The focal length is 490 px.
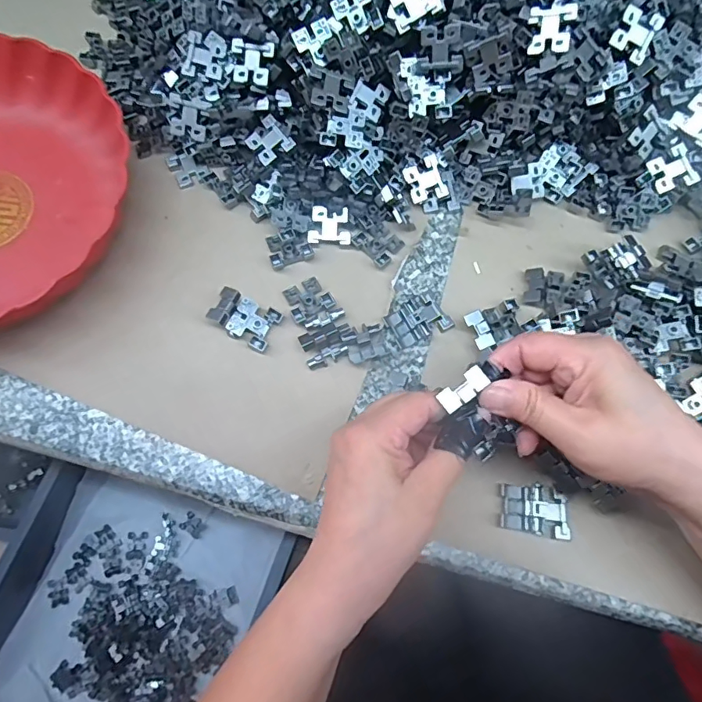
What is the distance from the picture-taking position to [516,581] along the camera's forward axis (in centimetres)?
31.1

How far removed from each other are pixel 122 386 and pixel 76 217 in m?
0.147

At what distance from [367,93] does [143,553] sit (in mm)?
866

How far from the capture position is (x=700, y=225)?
391mm

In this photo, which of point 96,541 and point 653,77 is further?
point 96,541

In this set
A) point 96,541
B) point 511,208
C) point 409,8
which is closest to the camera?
point 409,8

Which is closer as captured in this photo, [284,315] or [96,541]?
[284,315]

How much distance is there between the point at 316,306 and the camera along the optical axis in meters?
0.360

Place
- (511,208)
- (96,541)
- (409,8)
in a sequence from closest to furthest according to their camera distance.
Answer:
1. (409,8)
2. (511,208)
3. (96,541)

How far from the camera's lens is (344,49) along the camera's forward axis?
348 mm

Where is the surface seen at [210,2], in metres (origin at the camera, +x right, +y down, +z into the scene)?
(-0.105, -0.262, 0.369)

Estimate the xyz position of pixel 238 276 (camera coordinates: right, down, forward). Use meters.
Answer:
(-0.085, -0.056, 0.371)

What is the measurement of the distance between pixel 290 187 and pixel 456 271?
0.461ft

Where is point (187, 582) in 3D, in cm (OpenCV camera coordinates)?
(-29.4, 41.5, 88.2)

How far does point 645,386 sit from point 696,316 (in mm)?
155

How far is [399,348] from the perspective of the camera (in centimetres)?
35.7

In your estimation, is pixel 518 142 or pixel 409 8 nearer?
pixel 409 8

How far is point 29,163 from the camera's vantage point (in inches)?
15.61

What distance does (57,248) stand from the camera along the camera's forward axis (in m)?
0.376

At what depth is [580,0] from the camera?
34.5 centimetres

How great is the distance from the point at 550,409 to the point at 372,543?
0.110 meters

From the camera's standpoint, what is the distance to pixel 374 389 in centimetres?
34.7

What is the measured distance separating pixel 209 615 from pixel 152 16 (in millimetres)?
873
